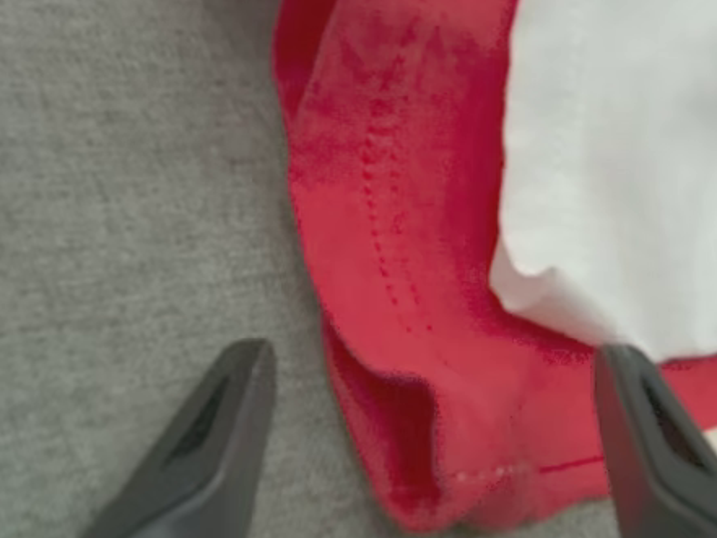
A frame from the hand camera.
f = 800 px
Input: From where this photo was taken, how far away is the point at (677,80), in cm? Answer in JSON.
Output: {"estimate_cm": 12.8}
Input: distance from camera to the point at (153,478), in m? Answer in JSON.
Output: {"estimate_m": 0.080}
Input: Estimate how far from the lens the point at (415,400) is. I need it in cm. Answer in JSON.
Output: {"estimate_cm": 10.3}
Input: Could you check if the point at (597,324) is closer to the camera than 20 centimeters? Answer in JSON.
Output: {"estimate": true}
